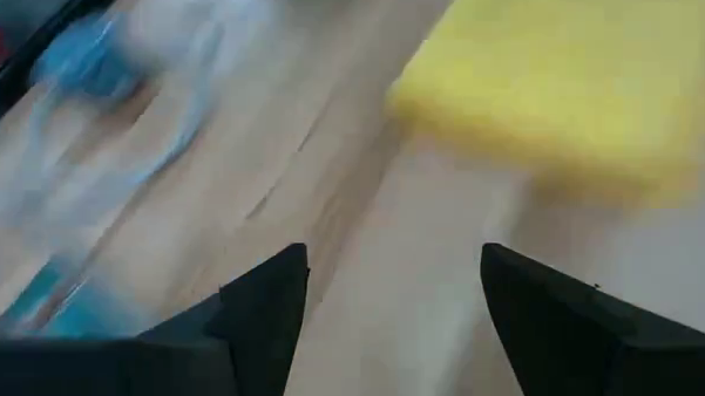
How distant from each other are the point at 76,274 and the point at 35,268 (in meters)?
0.034

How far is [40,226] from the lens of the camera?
271 mm

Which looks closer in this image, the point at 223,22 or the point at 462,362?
the point at 462,362

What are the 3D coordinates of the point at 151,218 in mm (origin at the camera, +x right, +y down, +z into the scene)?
(-132, 14, 252)

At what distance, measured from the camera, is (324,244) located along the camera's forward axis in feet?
0.705

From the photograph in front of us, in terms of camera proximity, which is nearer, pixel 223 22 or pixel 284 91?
pixel 284 91

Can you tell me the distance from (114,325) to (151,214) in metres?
0.071

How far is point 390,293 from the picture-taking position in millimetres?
193

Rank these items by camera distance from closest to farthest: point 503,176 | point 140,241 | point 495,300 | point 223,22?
1. point 495,300
2. point 503,176
3. point 140,241
4. point 223,22

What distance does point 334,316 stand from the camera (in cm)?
19.5

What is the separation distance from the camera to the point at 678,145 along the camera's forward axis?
181mm

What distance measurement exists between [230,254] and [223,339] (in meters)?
0.177

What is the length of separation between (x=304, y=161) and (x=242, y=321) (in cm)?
18.5

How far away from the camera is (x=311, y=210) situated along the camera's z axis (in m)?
0.226

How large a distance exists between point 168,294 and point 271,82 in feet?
0.529

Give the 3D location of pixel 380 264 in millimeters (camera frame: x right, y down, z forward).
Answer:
(15, 35, 201)

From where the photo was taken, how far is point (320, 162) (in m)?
0.240

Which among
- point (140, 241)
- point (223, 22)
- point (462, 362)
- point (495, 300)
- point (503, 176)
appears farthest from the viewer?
point (223, 22)

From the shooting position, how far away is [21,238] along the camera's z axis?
0.884ft

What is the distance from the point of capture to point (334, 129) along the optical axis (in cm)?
24.8

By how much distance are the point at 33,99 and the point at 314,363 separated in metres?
0.358

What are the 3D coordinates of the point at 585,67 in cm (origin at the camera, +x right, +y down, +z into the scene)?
(12.8, -7.2, 20.3)

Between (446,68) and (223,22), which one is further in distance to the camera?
(223,22)
